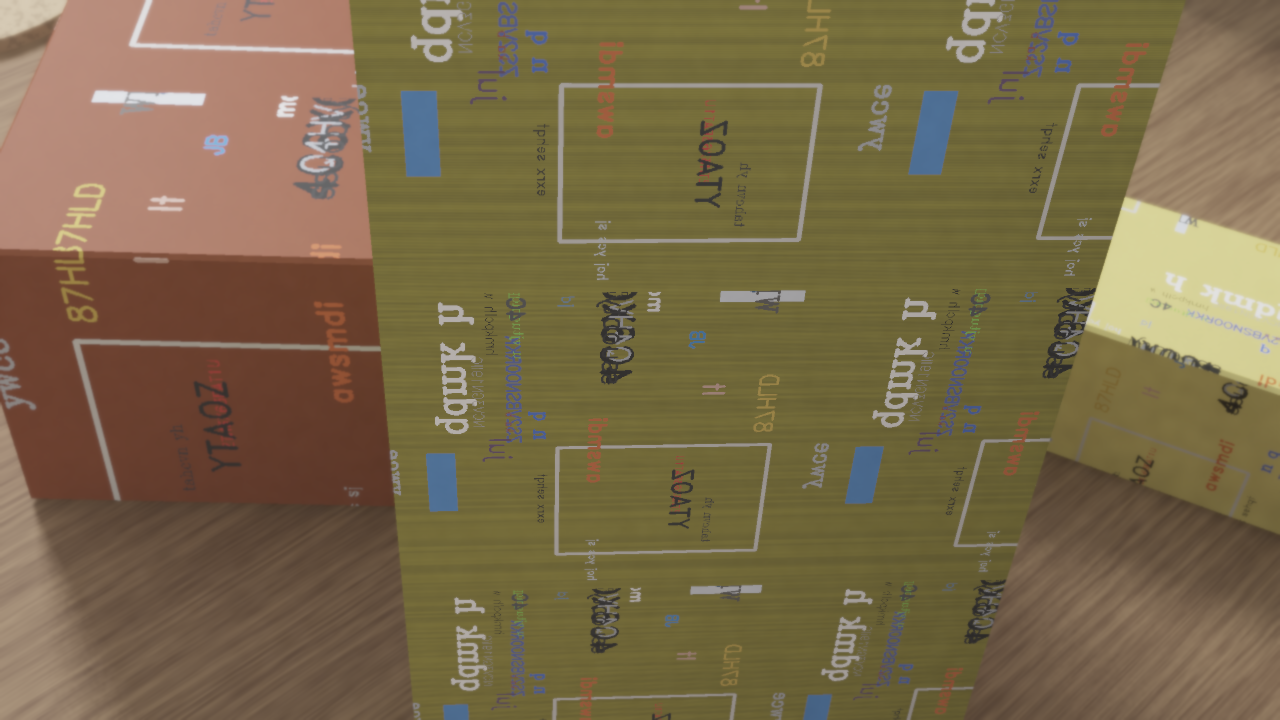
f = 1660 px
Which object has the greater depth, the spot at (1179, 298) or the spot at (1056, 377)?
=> The spot at (1179, 298).
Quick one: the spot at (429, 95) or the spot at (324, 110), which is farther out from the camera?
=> The spot at (324, 110).
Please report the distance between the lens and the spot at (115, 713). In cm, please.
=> ~29.0 centimeters.
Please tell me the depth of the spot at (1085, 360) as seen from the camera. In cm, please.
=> ~32.5 centimeters.
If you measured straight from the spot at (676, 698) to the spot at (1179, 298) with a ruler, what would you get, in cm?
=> ~14.2 centimeters.
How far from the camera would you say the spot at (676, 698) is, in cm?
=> ~24.9 centimeters.
